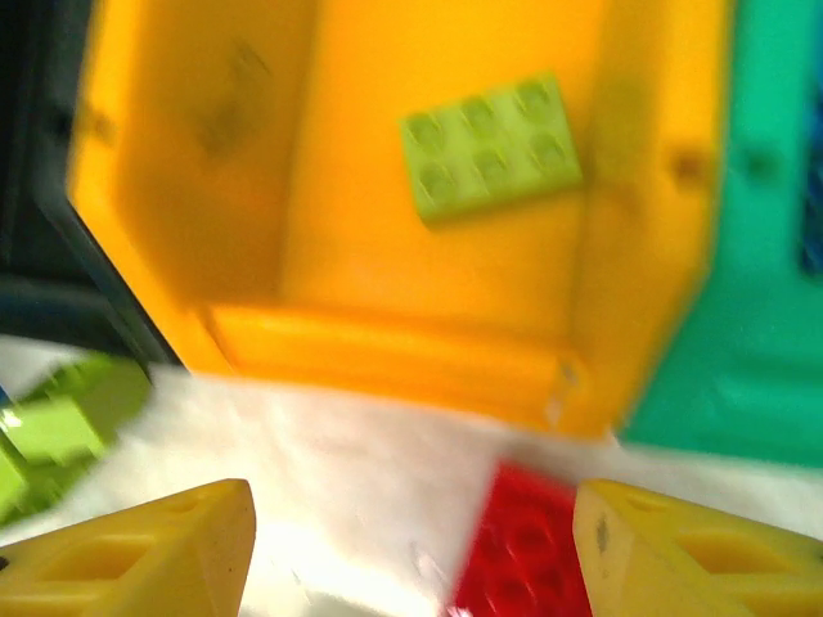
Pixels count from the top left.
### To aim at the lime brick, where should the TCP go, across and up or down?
2.4 cm right and 5.3 cm up to line up with the lime brick.

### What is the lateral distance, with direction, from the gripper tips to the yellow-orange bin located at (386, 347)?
Estimate: 0.7 cm left.

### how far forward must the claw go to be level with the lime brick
Around 8.3 cm to go.

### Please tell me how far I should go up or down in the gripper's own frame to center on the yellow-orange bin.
0.9 cm up in the wrist view.

